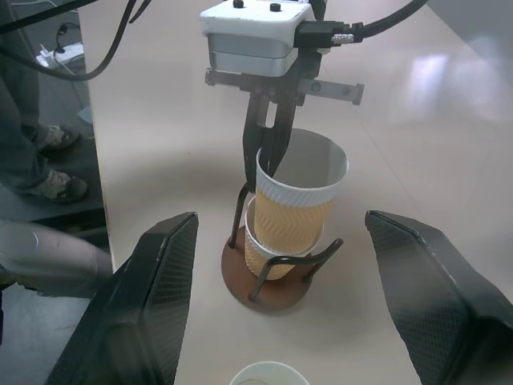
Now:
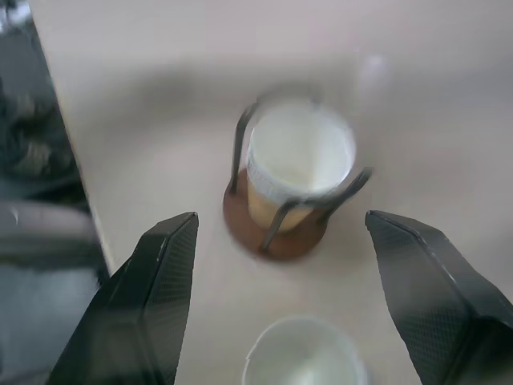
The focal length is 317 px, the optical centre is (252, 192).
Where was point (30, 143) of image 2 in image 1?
[52, 170]
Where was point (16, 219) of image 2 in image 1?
[37, 244]
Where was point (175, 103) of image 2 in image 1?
[193, 160]
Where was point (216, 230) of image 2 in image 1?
[213, 278]
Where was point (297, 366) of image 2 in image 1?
out of view
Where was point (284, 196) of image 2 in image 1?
[273, 258]
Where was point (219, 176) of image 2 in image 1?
[222, 229]
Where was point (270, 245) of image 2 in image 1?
[258, 294]
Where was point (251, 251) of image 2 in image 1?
[242, 300]
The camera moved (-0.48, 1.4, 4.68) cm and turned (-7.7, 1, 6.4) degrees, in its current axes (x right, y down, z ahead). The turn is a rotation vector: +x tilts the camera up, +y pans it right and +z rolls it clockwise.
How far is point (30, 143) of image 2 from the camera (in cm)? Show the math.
Same point in image 1: (52, 170)
Lens distortion: small
With the camera's turn undone = (52, 170) rotated by (7.7, -1, -6.4) degrees = (38, 150)
Shift in x = 38 - 30 = 8 px, too small to triangulate
Estimated depth ≈ 98.8 cm
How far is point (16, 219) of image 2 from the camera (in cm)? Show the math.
Same point in image 1: (37, 244)
Lens distortion: small
With the camera's turn undone = (37, 244) rotated by (7.7, -1, -6.4) degrees = (38, 225)
Shift in x = 38 - 16 = 22 px
Pixels from centre = 38 - 252 = -214 px
Depth = (focal length * move right - pixels from centre * move ahead) / shift = (317 * (-0.48) - (-214) * 4.68) / 22 = (-152.16 - (-1001.52)) / 22 = 849.36 / 22 = 38.6 cm
